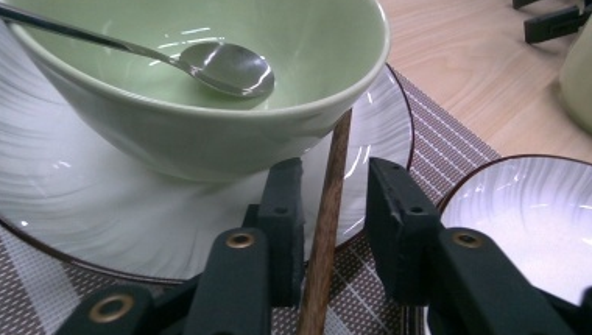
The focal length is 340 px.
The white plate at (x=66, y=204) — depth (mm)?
I'd say 124 mm.
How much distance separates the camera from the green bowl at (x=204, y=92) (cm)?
Somewhere near 17.5 cm.
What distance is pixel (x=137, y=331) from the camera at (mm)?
That's 52 mm.
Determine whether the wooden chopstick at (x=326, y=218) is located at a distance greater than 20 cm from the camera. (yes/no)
No.
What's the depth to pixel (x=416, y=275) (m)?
Roughly 0.075 m from the viewpoint.
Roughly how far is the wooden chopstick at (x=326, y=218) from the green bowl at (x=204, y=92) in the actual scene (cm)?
Straight line: 11.4 cm.
